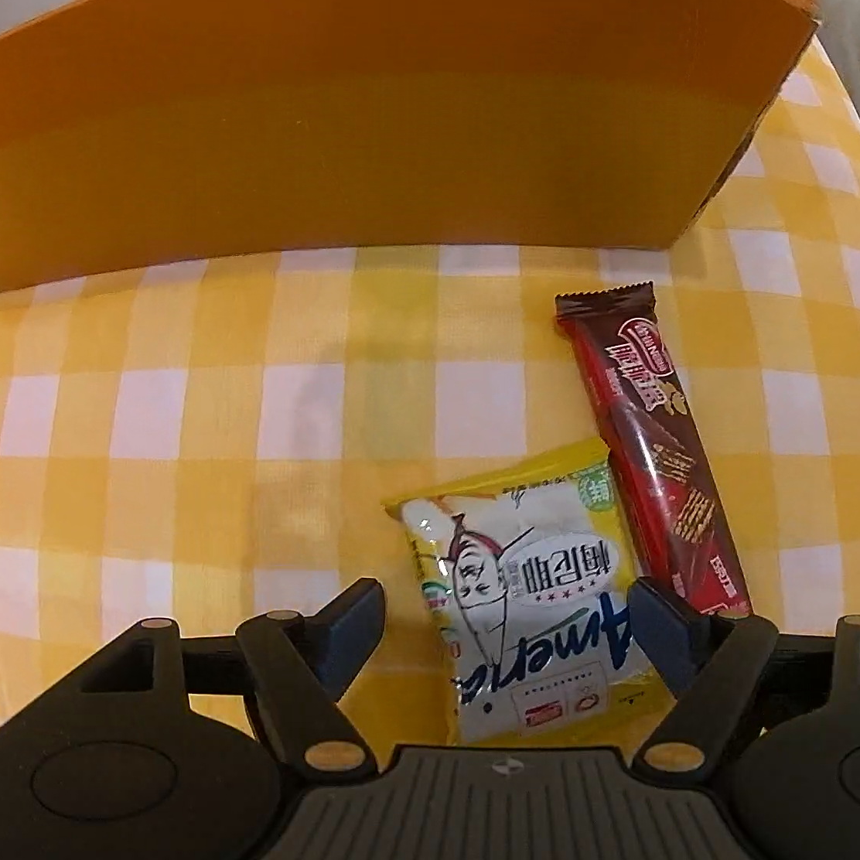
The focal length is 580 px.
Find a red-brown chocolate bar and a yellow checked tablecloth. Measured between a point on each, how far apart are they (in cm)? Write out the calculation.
Red-brown chocolate bar: at (659, 445), depth ≈ 16.5 cm
Yellow checked tablecloth: at (117, 438), depth ≈ 16.0 cm
Offset across the image ≈ 17.3 cm
Depth offset = 16.5 − 16.0 = 0.5 cm
Distance = √(offset across the image² + depth offset²) = √(17.3² + 0.5²) = 17.3 cm
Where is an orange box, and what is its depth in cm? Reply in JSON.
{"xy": [349, 114], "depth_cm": 12.4}
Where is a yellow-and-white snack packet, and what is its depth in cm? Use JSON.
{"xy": [527, 599], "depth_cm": 15.2}
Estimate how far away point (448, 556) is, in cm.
15.1
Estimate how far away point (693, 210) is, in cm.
17.3
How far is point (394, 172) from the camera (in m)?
0.149
